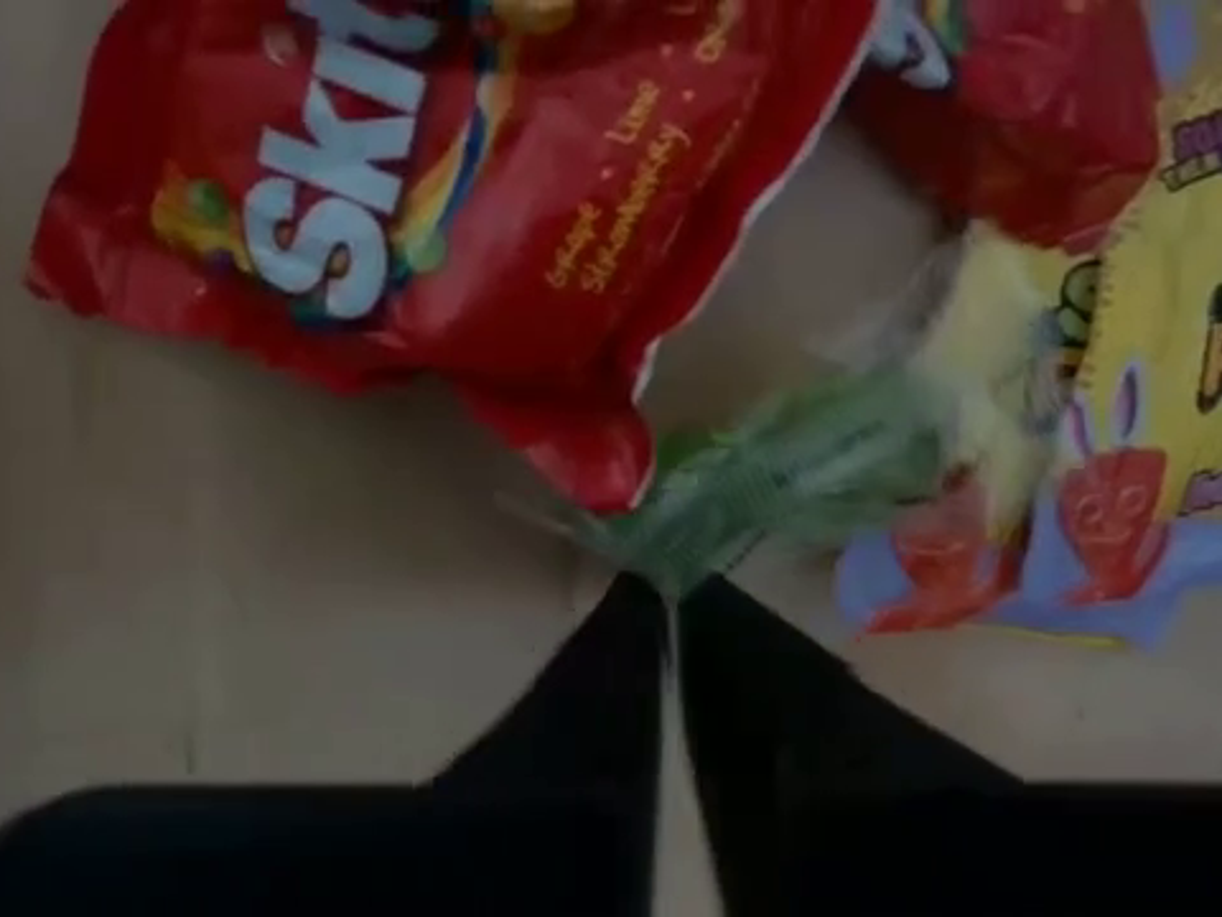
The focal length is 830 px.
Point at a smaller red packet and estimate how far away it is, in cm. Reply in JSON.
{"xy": [1001, 103], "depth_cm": 9.1}
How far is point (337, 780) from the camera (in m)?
0.117
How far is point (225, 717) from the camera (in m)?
0.107
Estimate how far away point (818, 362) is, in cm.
11.4
